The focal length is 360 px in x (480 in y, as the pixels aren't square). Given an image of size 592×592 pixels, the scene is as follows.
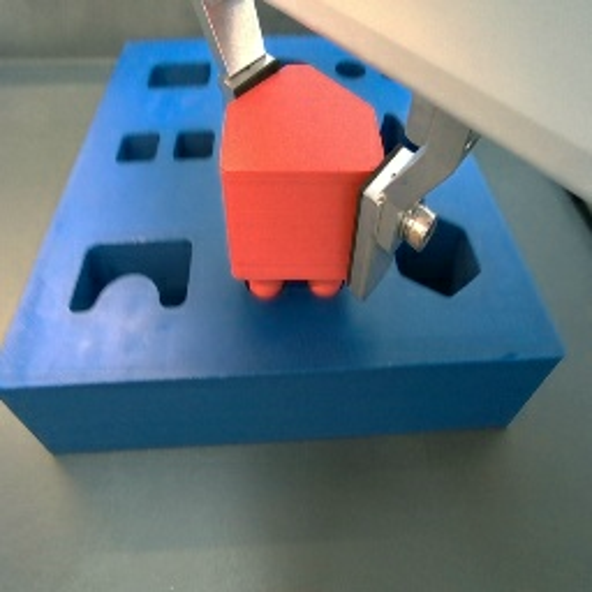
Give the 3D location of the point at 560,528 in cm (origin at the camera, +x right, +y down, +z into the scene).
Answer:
(12.2, 7.8, 16.0)

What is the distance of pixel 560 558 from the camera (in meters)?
0.155

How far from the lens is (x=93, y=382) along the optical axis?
136 millimetres

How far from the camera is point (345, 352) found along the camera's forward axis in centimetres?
14.3

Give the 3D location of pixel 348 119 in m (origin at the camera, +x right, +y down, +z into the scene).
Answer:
(0.020, -0.045, 0.123)

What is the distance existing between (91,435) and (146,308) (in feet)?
0.172

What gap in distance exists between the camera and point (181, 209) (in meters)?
0.183

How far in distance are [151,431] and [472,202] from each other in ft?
0.594

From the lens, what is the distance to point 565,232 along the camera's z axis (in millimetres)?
256

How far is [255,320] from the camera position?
151 mm

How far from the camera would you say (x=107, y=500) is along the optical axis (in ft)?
0.530

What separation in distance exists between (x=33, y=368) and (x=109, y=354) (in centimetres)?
2.9

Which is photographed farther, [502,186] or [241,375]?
[502,186]

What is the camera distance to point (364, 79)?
0.827 ft

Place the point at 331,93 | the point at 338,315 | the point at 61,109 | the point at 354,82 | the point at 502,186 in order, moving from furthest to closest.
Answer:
1. the point at 61,109
2. the point at 502,186
3. the point at 354,82
4. the point at 338,315
5. the point at 331,93

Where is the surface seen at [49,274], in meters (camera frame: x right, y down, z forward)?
(-0.108, -0.007, 0.162)

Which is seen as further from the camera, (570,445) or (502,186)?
(502,186)

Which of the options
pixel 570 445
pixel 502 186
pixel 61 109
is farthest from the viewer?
pixel 61 109

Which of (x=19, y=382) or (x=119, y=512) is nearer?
(x=19, y=382)

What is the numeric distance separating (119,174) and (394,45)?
6.64 inches

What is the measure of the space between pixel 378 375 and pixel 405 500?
5.4cm

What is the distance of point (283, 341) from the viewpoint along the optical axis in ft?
0.478

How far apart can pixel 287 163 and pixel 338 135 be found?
0.80 inches
